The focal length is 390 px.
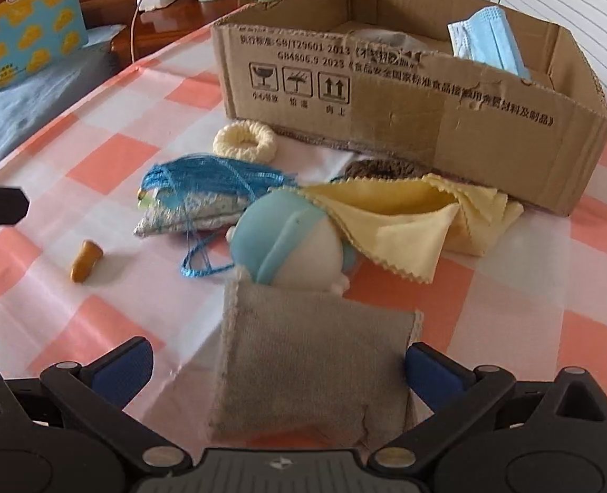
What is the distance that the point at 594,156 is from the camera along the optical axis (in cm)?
17.2

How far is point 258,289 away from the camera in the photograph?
15.2 cm

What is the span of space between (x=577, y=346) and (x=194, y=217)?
0.210 metres

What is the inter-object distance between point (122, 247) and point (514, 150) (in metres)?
0.232

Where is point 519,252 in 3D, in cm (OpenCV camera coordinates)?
(12.5, 0.3, 20.3)

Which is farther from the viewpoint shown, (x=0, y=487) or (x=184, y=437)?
(x=184, y=437)

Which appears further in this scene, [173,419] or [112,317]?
[112,317]

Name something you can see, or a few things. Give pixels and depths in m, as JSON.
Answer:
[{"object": "cream scrunchie", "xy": [246, 139], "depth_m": 0.263}, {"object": "yellow cloth", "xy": [405, 218], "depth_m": 0.178}, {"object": "snack bag", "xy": [13, 1], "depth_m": 0.463}, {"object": "blue round toy", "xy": [288, 244], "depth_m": 0.154}, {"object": "blue tasselled sachet", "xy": [198, 196], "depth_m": 0.197}, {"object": "grey beanbag", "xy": [315, 370], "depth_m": 0.138}]

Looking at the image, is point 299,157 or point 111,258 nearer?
point 111,258

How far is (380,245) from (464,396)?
0.312 ft

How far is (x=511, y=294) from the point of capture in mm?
185

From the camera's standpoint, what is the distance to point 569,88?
0.258 m

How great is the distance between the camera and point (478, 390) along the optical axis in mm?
79

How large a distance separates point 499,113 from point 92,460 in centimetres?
22.5

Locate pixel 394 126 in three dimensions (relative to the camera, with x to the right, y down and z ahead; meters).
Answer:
(0.056, -0.073, 0.228)

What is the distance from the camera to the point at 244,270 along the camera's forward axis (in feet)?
0.540

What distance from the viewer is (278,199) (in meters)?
0.164

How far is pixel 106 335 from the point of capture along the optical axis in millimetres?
170
